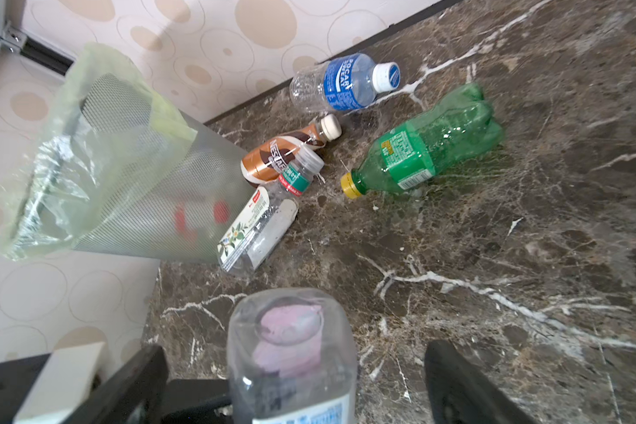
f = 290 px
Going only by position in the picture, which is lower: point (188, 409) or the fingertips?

Point (188, 409).

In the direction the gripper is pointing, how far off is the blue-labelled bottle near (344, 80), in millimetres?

322 mm.

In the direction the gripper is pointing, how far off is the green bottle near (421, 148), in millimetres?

200 mm.

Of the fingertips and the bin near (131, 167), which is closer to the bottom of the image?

The fingertips.

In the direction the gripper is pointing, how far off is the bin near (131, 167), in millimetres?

253 mm.

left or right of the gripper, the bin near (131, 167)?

Left.

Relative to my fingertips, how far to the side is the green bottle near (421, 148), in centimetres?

Right: 12.1 cm.

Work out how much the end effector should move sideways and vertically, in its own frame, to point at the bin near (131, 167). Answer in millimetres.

Left: 186 mm, then down: 43 mm.

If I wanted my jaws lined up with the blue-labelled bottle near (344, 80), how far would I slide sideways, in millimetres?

Right: 66 mm.

